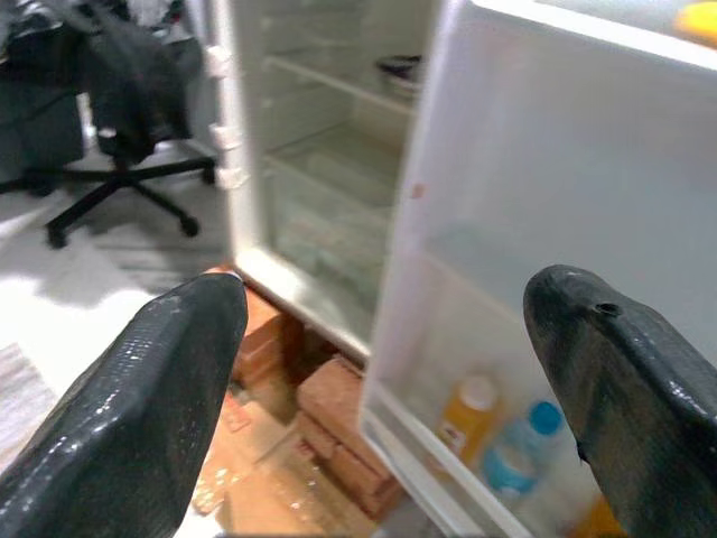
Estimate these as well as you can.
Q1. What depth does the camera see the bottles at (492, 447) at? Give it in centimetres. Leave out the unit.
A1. 48.3

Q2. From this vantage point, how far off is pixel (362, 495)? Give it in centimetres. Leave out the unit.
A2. 77.4

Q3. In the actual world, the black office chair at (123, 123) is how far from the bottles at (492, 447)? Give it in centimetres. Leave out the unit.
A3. 93.3

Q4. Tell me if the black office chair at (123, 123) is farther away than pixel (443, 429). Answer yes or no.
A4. Yes.

